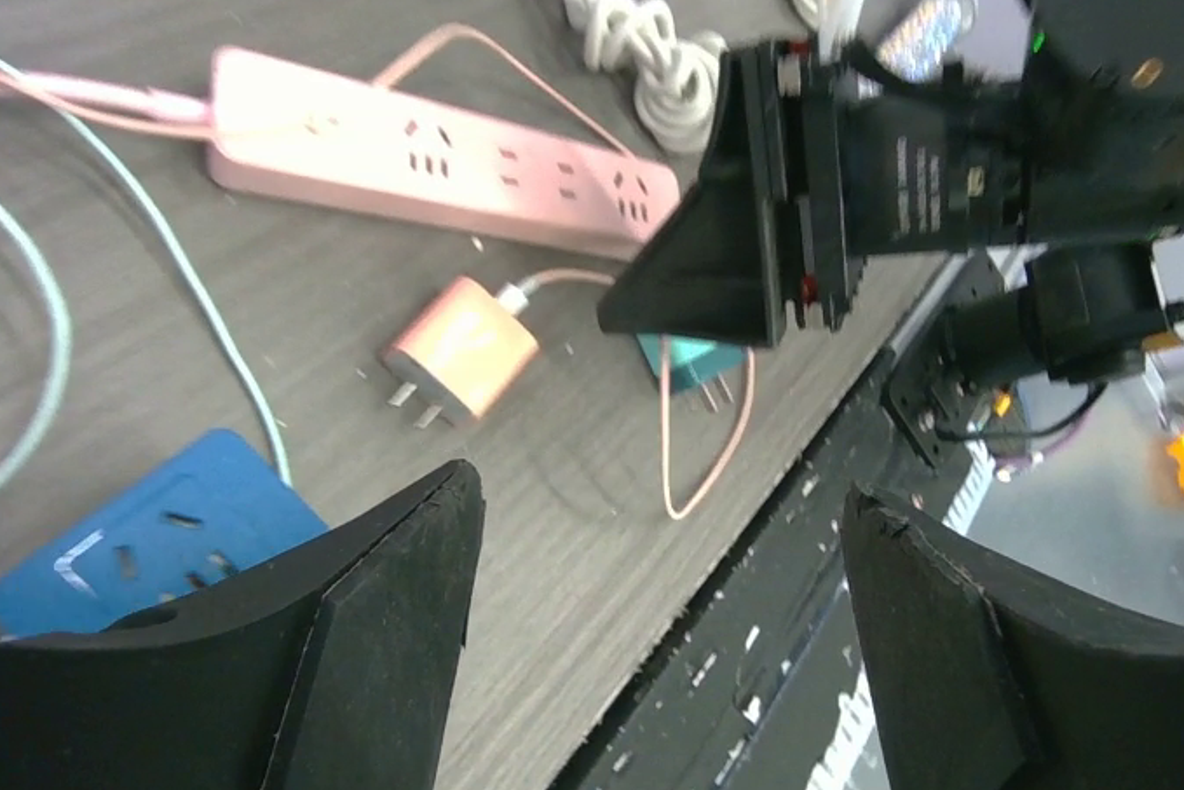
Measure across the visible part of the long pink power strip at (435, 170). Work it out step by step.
Real size ≈ 4.9 cm
Endpoints: (421, 222), (452, 107)
Size in pixels = √((452 − 421)² + (222 − 107)²) = 119 px
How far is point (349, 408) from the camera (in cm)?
28.8
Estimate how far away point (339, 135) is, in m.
0.279
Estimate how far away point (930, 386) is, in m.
0.502
